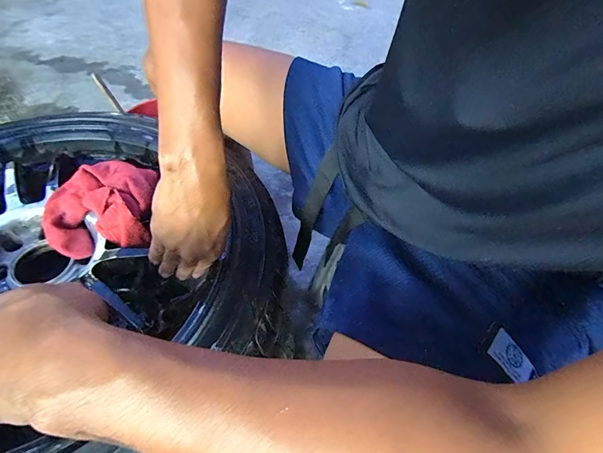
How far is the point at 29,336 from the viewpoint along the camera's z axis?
0.610 feet

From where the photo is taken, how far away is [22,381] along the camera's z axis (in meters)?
0.179

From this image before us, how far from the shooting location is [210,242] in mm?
345

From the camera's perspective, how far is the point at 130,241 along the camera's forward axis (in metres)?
0.438

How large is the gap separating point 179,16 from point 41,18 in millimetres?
2400

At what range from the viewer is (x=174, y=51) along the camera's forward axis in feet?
0.936

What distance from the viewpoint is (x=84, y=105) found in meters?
1.404

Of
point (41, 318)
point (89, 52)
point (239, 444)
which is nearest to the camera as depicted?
point (239, 444)

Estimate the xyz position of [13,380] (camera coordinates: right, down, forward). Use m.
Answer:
(-0.149, 0.080, 0.182)

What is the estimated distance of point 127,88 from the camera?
1490 millimetres

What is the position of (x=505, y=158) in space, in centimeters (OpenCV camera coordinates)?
(12.6, -4.2, 21.6)

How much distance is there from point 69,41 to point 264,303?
81.80 inches

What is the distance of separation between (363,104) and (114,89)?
4.662 feet

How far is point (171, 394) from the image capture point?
0.566ft

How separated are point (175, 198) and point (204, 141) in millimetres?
59

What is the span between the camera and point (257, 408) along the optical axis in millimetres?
174

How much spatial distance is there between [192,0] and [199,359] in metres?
0.265

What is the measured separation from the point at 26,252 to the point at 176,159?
0.305 meters

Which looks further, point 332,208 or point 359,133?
point 332,208

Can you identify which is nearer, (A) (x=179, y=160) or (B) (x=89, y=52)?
(A) (x=179, y=160)

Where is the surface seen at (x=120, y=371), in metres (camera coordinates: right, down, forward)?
(-0.090, 0.072, 0.174)

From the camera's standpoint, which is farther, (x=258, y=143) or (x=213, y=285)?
(x=258, y=143)

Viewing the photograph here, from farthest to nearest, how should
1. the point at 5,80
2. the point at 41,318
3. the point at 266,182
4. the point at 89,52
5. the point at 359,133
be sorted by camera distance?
1. the point at 89,52
2. the point at 5,80
3. the point at 266,182
4. the point at 359,133
5. the point at 41,318
